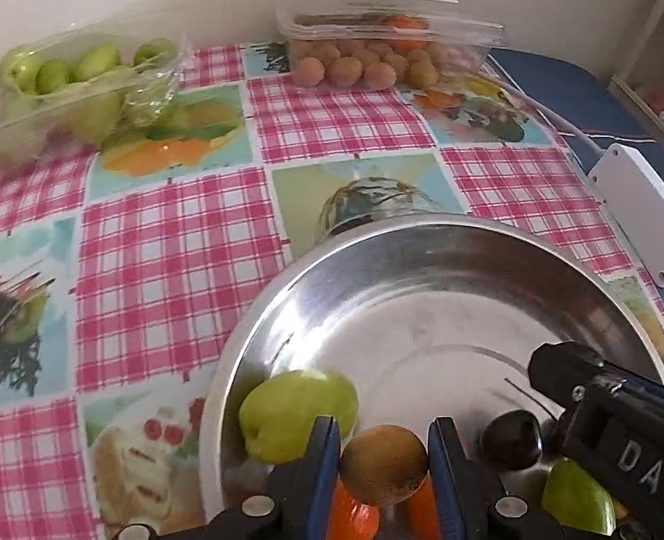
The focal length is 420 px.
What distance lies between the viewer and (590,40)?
0.420m

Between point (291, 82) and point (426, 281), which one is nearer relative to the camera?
point (426, 281)

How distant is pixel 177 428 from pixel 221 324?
0.182ft

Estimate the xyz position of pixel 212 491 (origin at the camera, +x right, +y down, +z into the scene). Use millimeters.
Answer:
(-44, 76, 127)

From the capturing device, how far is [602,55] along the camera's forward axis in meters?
0.441

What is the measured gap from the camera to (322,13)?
24.7 cm

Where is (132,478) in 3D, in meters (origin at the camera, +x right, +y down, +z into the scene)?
(-0.093, 0.089, 0.154)

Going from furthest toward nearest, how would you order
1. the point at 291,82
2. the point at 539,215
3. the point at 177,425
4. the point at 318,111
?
1. the point at 291,82
2. the point at 318,111
3. the point at 539,215
4. the point at 177,425

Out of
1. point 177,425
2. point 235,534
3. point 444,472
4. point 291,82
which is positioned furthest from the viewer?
point 291,82

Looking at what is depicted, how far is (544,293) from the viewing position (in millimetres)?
209

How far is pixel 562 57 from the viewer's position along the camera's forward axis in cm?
44.4

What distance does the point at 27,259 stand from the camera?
0.210 m

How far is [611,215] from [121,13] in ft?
1.526

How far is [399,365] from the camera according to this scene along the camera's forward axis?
0.194 metres

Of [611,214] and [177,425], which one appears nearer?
[177,425]

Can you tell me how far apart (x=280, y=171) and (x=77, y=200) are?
13.8 cm

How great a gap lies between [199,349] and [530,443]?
0.159m

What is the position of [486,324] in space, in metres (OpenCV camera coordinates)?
(0.082, 0.028, 0.208)

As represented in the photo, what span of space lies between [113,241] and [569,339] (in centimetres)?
26.8

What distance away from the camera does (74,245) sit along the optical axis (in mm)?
218

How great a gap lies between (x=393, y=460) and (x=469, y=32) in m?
0.300

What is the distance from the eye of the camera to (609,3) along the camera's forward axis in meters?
0.371
